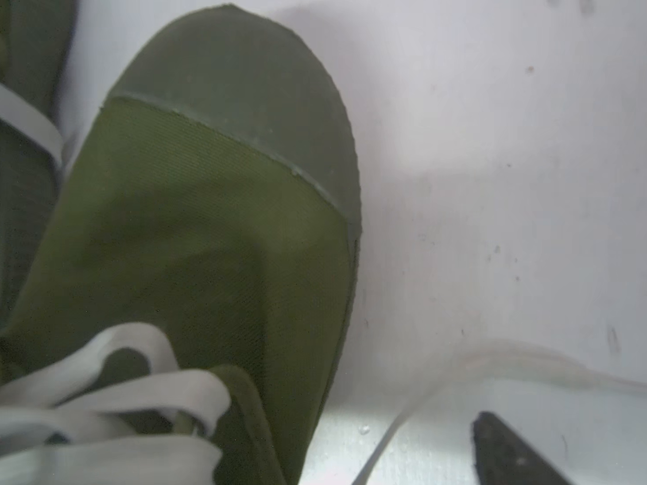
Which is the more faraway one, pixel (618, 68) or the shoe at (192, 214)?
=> Pixel (618, 68).
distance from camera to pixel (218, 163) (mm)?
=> 104 mm.
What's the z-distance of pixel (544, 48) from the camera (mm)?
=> 129 mm.
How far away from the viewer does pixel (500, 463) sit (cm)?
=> 7.6 cm.
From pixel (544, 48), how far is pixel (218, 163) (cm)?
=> 13.7 cm.
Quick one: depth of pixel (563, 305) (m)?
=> 0.115 m.
